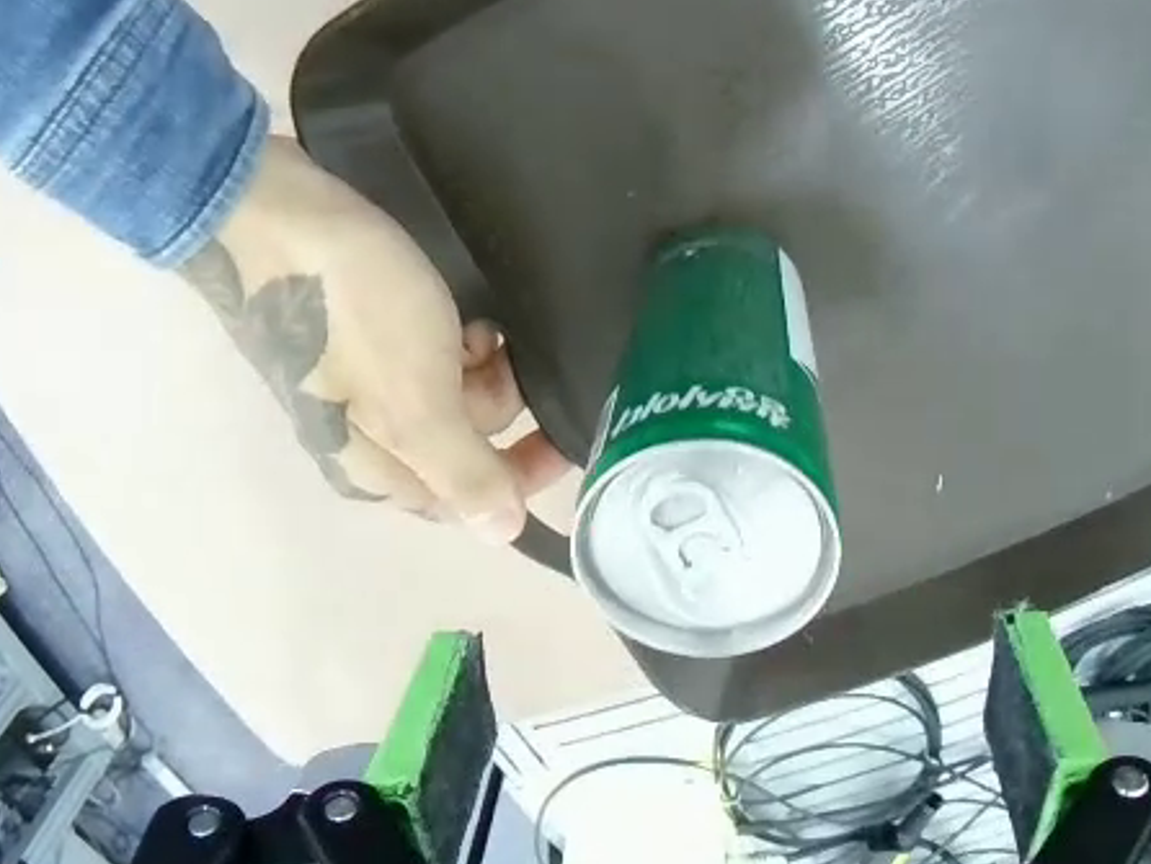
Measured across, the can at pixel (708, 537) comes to 5 cm.
